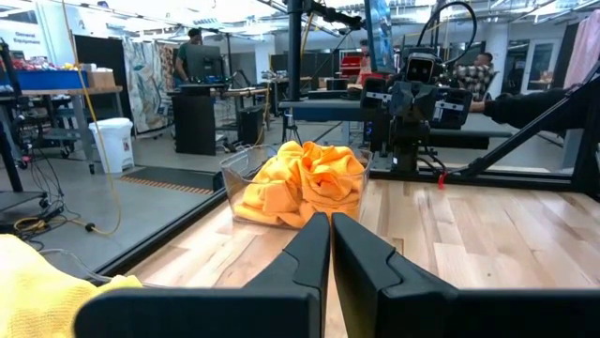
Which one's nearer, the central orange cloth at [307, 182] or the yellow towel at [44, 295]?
The yellow towel.

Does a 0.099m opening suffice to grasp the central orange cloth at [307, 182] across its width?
No.

